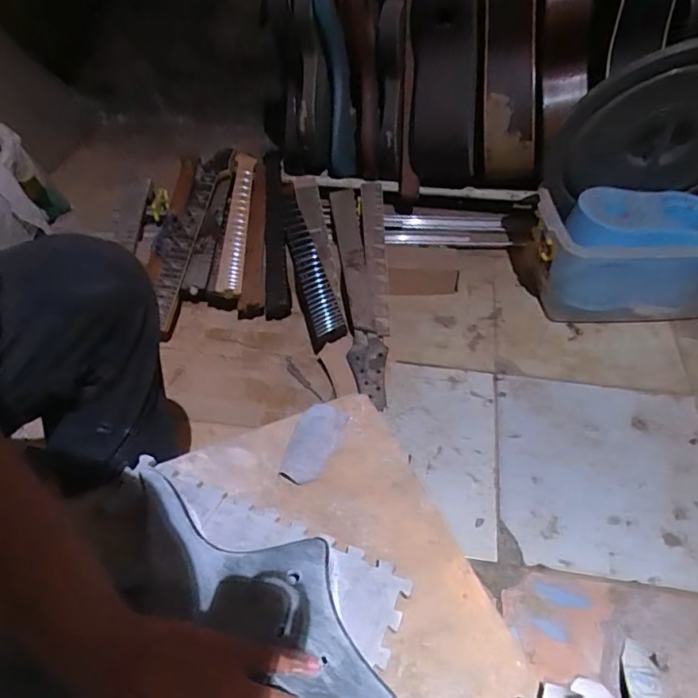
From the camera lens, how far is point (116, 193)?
158.1cm

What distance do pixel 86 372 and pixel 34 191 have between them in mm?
1125

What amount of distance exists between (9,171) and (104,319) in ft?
3.201

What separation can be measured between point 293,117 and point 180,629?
1326 mm

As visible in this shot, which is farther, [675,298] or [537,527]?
[675,298]

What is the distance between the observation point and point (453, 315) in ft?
3.992

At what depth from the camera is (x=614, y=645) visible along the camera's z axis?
0.771 meters

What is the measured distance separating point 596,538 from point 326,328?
645mm

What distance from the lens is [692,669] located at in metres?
0.750

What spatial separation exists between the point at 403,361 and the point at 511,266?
1.368ft

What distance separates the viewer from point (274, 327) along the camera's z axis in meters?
1.189

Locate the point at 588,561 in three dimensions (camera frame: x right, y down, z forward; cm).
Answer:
(39.7, 35.4, 84.6)

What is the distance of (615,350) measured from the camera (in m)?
1.111

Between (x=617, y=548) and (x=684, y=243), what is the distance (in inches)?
23.92

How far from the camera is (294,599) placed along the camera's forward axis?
40.7 centimetres

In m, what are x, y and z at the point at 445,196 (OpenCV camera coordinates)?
(0.272, -0.430, 1.435)

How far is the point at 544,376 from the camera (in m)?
1.117

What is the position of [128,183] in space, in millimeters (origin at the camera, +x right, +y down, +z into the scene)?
(-677, -509, 1566)

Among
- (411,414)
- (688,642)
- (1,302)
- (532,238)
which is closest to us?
(1,302)

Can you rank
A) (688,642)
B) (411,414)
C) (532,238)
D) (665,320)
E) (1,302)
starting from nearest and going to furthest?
(1,302)
(688,642)
(411,414)
(665,320)
(532,238)

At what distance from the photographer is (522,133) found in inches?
45.68

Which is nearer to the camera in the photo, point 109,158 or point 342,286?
point 342,286

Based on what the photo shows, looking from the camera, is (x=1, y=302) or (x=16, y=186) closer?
(x=1, y=302)
